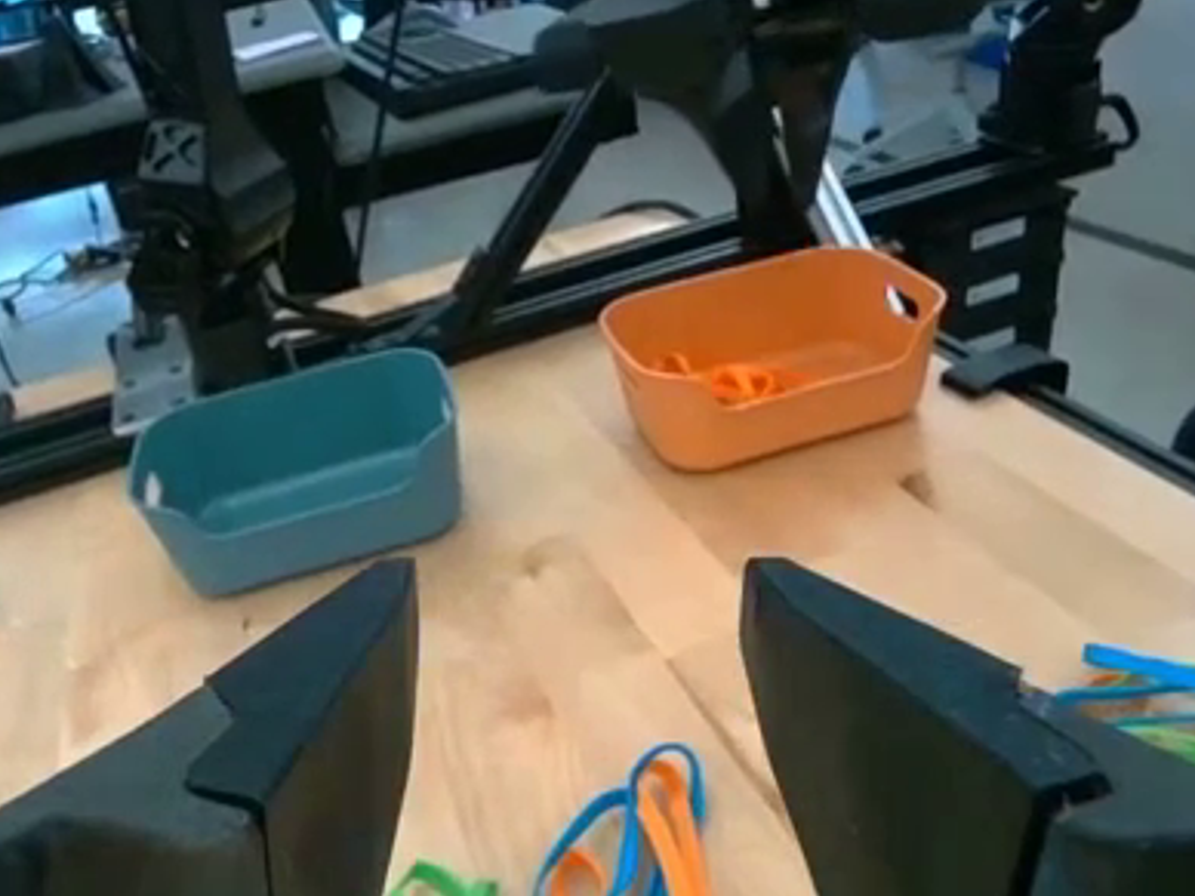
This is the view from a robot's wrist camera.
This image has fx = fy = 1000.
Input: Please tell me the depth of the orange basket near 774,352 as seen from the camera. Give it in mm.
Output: approximately 551 millimetres
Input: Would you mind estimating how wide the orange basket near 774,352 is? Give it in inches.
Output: approximately 6.1 inches
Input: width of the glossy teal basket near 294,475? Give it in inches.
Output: approximately 5.6 inches
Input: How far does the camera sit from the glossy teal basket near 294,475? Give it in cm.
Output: approximately 53.0 centimetres
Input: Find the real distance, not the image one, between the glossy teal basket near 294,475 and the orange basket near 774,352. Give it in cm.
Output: approximately 27.0 centimetres
